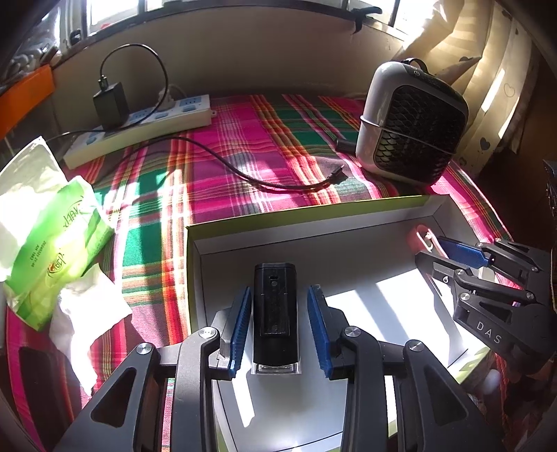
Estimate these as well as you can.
Checking: how far is the black grille located at (411, 122) from the white power strip located at (152, 129)? Measure in m.
Answer:
0.307 meters
what depth is the white power strip located at (152, 129) at
Measure in m.
Answer:
0.227 meters
What is the distance between the camera and the point at (130, 208)? Measure in m.
Answer:
0.167 meters
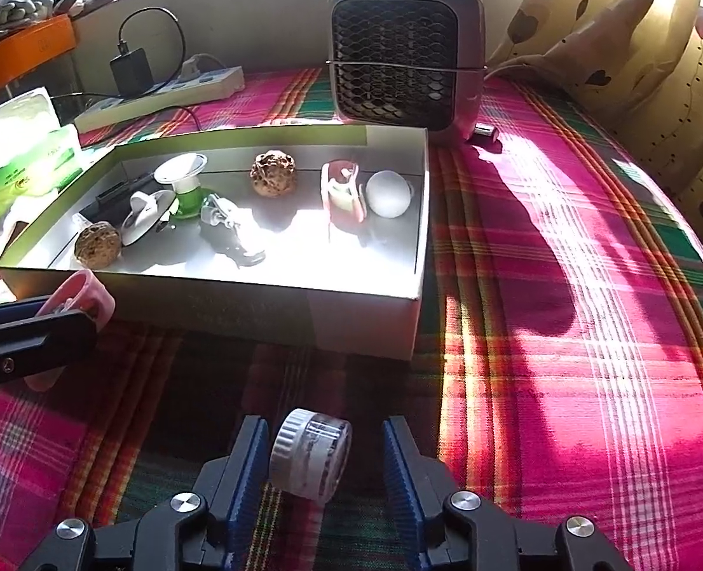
Checking: how far is the ribbed white cap located at (311, 454) from the plaid cloth located at (609, 411)? Measure in m.
Answer:
0.120 meters
what depth is the ribbed white cap located at (311, 454) at
Measure in m.
Answer:
0.102 meters
What is the distance between the camera and the plaid cloth located at (609, 411)? Measure in m.
Answer:
0.128 meters
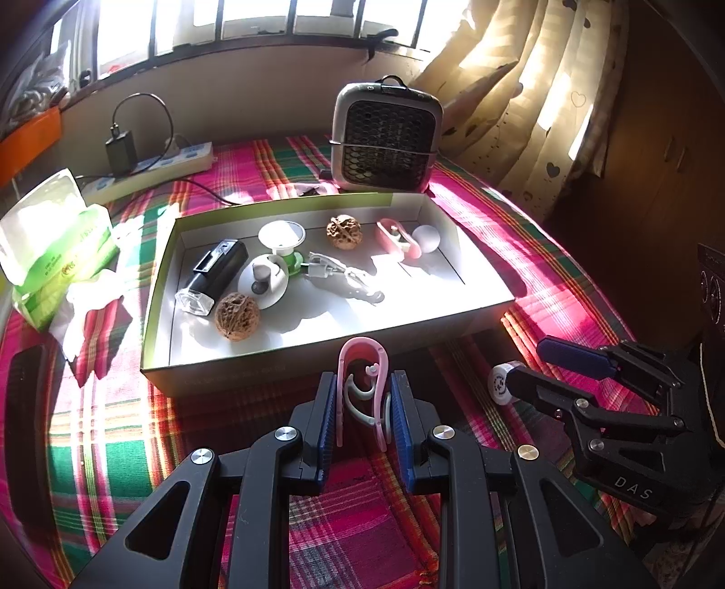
Checking: how far is the open cardboard box located at (272, 376) from the point at (213, 211)? Measure in m.
Answer:
0.150 meters
what depth is the grey inner hook located at (367, 394) at
Measure in m.
Answer:
0.115 meters
What is the distance between the camera and the grey heater located at (385, 136)? Measure in m.
Answer:
0.250 meters
